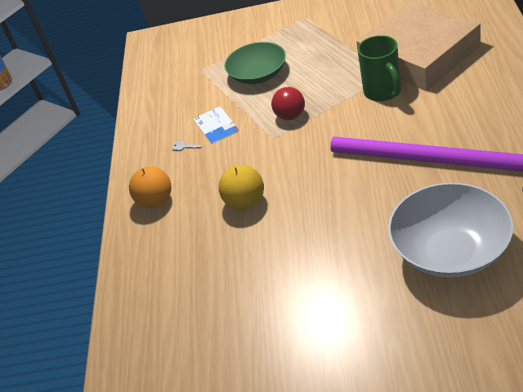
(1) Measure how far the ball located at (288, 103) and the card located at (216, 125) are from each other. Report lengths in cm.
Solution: ~15cm
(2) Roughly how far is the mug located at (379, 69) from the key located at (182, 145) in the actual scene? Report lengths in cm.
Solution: ~35cm
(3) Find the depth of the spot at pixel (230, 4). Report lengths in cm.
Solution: ~191cm
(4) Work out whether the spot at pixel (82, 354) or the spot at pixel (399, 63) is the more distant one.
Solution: the spot at pixel (82, 354)
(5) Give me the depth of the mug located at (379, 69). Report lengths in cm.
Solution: ~128cm
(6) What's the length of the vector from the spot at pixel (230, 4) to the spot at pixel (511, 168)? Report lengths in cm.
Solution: ~99cm
